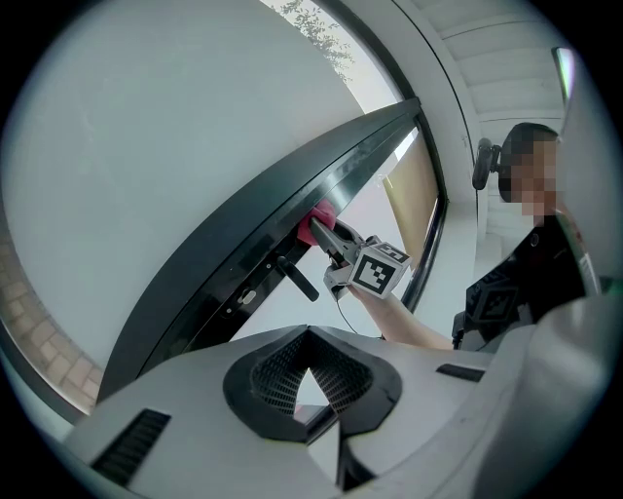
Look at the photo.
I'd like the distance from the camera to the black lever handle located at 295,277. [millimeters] 273 millimeters.
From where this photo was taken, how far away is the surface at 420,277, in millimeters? 789 millimeters.
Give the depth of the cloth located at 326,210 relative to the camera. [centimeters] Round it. 31 centimeters.
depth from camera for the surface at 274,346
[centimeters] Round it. 7 centimeters.
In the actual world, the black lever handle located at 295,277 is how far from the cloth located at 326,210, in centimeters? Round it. 15 centimeters.
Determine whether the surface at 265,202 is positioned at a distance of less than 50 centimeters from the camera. Yep.
